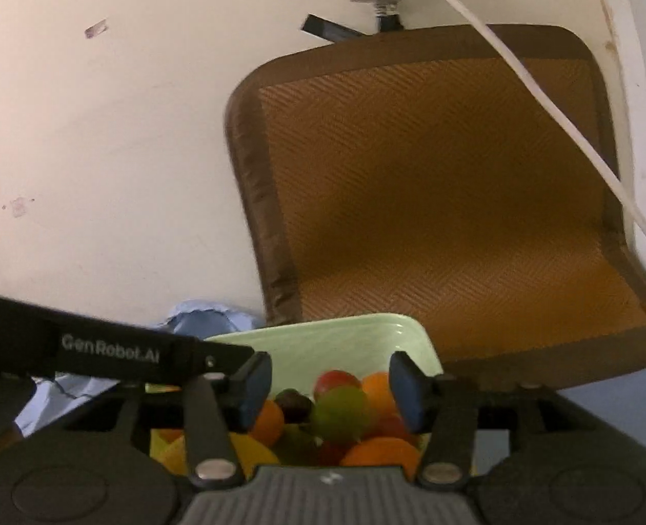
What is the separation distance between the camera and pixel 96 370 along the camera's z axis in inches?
4.21

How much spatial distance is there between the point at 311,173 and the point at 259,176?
47 mm

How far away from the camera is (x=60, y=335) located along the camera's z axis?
96 millimetres

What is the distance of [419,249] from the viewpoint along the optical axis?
0.338 m

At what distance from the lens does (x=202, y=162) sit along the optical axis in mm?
359

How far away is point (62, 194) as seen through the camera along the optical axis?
15.37 inches

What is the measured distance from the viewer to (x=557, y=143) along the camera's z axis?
0.965 ft

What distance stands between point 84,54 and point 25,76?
117mm

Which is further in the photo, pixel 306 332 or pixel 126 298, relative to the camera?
pixel 126 298

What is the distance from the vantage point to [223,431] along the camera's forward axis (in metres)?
0.068

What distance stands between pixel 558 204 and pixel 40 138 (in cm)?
59.6

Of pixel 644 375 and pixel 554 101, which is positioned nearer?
pixel 644 375

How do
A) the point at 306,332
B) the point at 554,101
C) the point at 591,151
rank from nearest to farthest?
the point at 591,151, the point at 306,332, the point at 554,101

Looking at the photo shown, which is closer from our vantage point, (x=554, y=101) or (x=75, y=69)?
(x=554, y=101)

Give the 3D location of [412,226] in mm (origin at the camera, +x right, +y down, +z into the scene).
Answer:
(80, -32, 332)

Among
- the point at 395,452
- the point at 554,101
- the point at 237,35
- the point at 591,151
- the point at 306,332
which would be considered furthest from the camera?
the point at 237,35

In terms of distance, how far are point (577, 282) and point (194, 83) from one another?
41.4cm

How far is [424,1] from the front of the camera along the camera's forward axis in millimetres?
286

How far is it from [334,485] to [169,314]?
40.6cm

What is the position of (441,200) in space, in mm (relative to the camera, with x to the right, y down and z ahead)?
(103, -55, 321)

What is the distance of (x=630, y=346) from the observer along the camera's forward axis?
21.4 centimetres

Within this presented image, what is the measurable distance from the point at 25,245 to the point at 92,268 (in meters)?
0.138

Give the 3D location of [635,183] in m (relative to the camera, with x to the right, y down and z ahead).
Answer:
(0.335, -0.086, 0.302)
